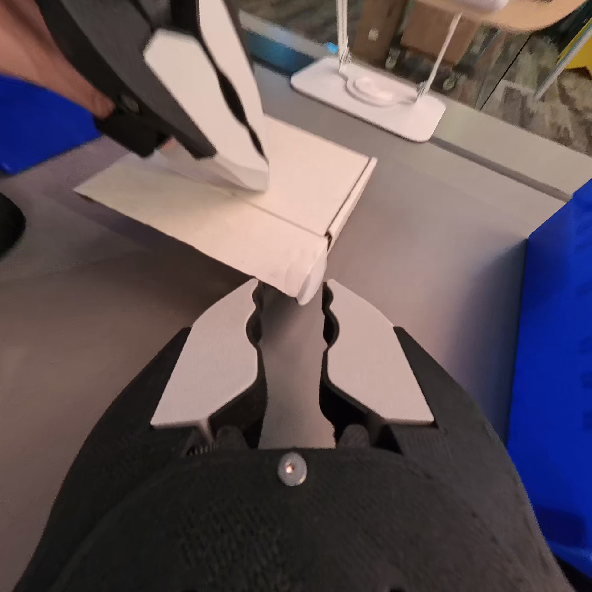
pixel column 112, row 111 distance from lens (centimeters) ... 10.9
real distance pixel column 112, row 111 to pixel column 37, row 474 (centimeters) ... 17.8
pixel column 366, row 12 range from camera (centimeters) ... 228.2
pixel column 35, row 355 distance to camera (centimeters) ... 15.0
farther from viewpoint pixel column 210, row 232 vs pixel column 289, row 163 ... pixel column 289, row 163
